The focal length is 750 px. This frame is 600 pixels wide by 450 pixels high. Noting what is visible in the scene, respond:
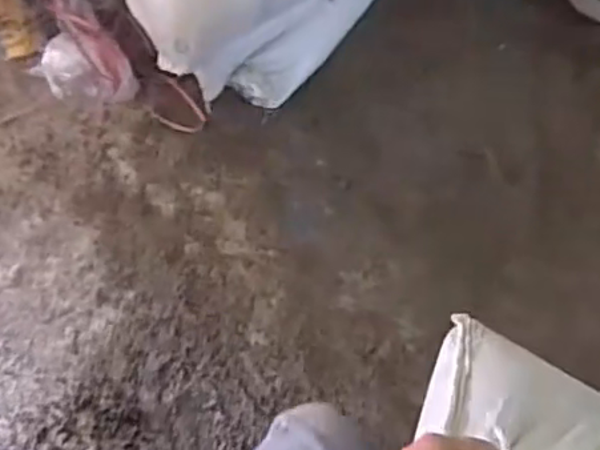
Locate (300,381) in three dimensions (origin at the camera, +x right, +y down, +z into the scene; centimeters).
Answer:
(0.2, 26.1, 132.1)

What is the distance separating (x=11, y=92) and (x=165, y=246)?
0.489 meters

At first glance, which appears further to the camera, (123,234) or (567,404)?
(123,234)

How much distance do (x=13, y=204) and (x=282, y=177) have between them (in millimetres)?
519

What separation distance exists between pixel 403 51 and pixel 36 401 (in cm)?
92.4

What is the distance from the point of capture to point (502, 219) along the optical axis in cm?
133.3

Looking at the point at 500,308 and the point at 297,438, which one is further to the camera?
the point at 500,308

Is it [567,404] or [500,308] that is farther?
[500,308]

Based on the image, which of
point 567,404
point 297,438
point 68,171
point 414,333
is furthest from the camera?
point 68,171

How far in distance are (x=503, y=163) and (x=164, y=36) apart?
65.1 cm

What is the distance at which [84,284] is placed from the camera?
1403 millimetres

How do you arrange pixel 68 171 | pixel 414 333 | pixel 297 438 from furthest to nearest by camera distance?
pixel 68 171 → pixel 414 333 → pixel 297 438

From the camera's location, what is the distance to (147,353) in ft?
4.462

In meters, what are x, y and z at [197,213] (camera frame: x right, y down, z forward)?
(-0.188, -0.025, 1.400)

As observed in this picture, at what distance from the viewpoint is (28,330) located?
1376 millimetres

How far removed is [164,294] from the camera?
4.537 ft

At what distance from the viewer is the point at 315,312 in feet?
4.388

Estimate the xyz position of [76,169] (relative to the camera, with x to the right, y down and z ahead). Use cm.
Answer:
(-42.9, -11.0, 145.3)

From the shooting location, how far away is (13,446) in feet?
4.294

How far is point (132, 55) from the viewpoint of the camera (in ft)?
4.825

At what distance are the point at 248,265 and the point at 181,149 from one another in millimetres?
267

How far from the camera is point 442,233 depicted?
1.349 m

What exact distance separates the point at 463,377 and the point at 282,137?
0.777 m
